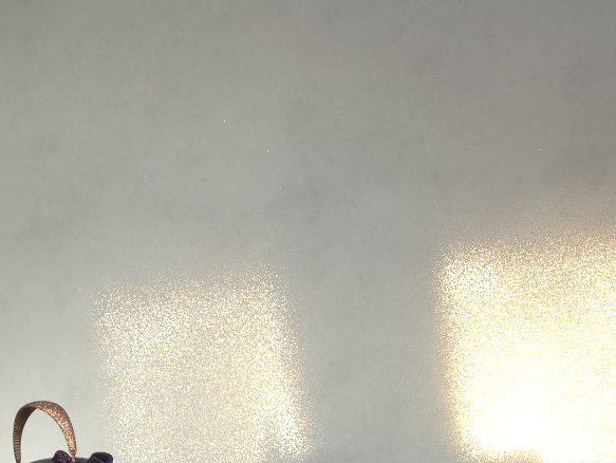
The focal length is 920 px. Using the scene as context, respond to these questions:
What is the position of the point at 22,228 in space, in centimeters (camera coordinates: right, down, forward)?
(-144, -2, 458)

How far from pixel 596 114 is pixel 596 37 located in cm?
36

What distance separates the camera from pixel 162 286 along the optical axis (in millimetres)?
4587

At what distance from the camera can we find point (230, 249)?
15.1 ft

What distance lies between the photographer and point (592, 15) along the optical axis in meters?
4.76

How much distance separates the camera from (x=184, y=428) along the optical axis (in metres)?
4.54

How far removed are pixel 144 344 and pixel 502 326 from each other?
1713 mm

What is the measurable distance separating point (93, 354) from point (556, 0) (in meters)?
2.79

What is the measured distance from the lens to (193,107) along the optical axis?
184 inches

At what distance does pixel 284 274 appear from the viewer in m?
4.61

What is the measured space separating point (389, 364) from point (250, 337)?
0.67 meters

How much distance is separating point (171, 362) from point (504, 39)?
7.28 ft

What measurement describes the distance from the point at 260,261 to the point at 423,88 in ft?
3.73

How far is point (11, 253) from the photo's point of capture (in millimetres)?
4569

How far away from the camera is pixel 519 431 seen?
460 centimetres

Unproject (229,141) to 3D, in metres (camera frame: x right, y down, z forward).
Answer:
(-0.38, -0.45, 4.66)

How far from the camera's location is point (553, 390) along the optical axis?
462 centimetres

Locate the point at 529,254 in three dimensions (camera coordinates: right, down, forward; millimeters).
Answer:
(1019, 117, 4666)
